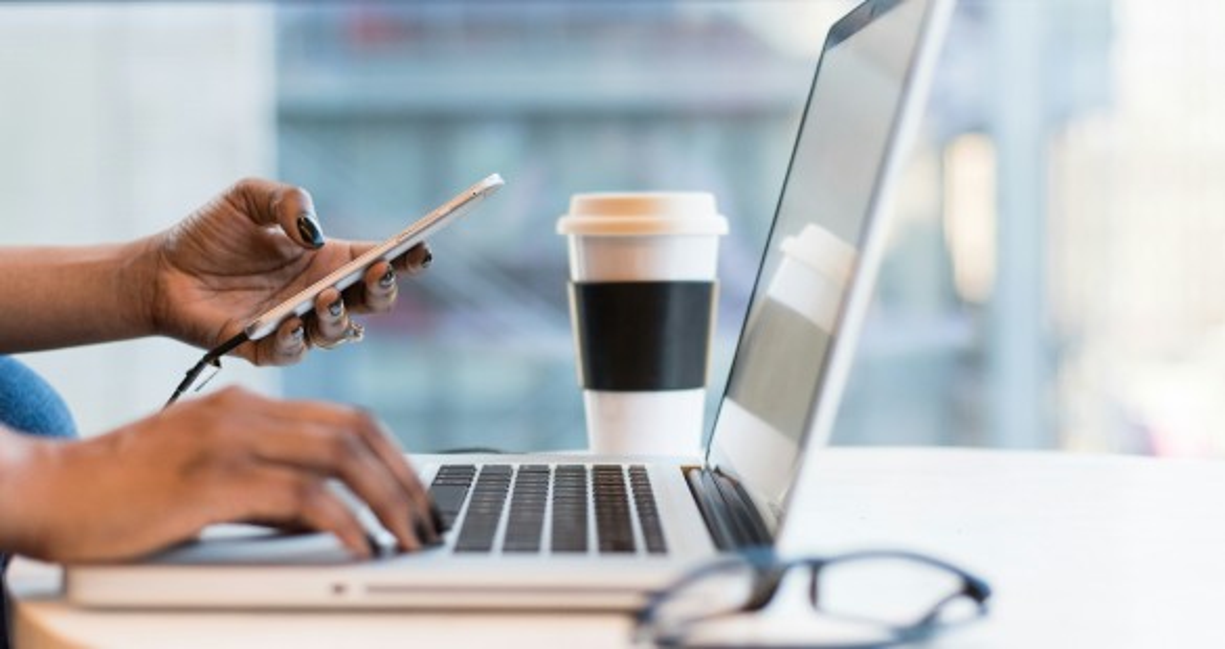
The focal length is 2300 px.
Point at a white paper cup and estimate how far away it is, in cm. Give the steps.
Pixel: (643, 315)
Opposite edges: (641, 193), (646, 453)
Size in the image = sqrt((646 - 641)^2 + (453 - 193)^2) = 260 px
Physical size: about 14.5 cm
Distance from the camera = focal length * physical size / size in the image = 2300 * 14.5 / 260 = 128.3 cm
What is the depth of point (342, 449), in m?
0.886
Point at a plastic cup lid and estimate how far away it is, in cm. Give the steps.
Pixel: (641, 214)
Opposite edges: (558, 220), (723, 216)
Size in the image = sqrt((723 - 558)^2 + (220 - 216)^2) = 165 px
Physical size: about 9.1 cm
Distance from the camera = focal length * physical size / size in the image = 2300 * 9.1 / 165 = 126.8 cm
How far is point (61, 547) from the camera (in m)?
0.881
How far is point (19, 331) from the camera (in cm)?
132.7
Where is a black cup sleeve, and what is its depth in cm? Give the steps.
Pixel: (643, 333)
Opposite edges: (576, 336), (710, 331)
Size in the image = sqrt((710 - 576)^2 + (336 - 331)^2) = 134 px
Physical size: about 7.5 cm
Distance from the camera = focal length * physical size / size in the image = 2300 * 7.5 / 134 = 128.7 cm
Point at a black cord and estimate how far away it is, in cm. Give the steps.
Pixel: (204, 365)
Opposite edges: (162, 407), (243, 331)
Size in the image = sqrt((243 - 162)^2 + (407 - 331)^2) = 111 px
Physical size: about 5.5 cm
Distance from the camera = focal length * physical size / size in the image = 2300 * 5.5 / 111 = 114.0 cm
